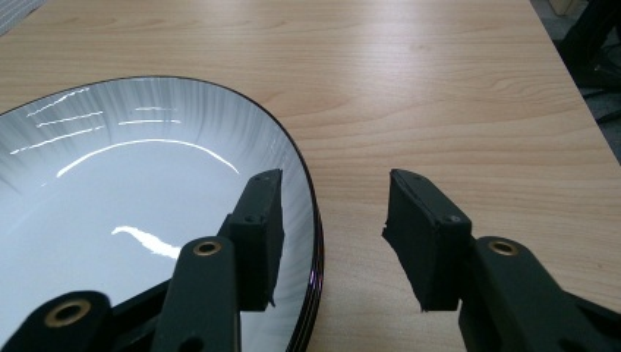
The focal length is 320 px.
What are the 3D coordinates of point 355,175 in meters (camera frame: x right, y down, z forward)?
(0.026, 0.000, 0.180)

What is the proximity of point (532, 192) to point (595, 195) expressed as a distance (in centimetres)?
3.0

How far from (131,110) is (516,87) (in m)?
0.243

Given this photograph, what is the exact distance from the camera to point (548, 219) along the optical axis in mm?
158

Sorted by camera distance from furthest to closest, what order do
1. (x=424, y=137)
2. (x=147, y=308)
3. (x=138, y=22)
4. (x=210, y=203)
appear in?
1. (x=138, y=22)
2. (x=424, y=137)
3. (x=210, y=203)
4. (x=147, y=308)

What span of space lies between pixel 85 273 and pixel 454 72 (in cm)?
25.4

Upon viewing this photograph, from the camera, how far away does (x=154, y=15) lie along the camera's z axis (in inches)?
12.03

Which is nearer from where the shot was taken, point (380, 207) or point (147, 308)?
point (147, 308)

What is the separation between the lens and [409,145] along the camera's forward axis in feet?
0.625

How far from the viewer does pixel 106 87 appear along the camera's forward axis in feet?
0.534

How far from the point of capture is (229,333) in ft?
0.158

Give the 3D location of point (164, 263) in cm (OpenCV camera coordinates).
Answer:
(-6.9, 4.1, 15.0)

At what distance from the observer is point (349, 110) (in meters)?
0.212

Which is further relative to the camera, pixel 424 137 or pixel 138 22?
pixel 138 22

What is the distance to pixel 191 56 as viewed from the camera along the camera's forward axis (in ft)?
0.853

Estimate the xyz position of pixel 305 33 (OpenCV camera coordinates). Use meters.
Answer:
(-0.004, -0.122, 0.271)

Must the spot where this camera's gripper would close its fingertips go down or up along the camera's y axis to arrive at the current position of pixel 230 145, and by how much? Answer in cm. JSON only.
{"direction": "up", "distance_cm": 2.2}

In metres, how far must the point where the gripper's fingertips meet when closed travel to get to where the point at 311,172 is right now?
0.072

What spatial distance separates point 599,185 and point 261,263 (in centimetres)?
18.9

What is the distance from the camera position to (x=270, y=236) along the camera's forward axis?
0.255ft

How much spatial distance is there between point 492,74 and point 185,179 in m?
0.218

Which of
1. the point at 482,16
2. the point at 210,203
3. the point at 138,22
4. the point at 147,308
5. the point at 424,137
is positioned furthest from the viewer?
the point at 138,22

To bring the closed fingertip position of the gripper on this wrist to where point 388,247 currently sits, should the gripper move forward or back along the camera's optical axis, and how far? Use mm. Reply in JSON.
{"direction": "forward", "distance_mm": 41}

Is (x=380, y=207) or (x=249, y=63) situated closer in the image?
(x=380, y=207)

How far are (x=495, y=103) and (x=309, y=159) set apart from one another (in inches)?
5.08

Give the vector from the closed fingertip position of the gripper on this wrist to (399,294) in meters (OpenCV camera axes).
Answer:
(0.031, 0.046, 0.028)

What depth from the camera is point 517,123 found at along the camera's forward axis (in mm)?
196
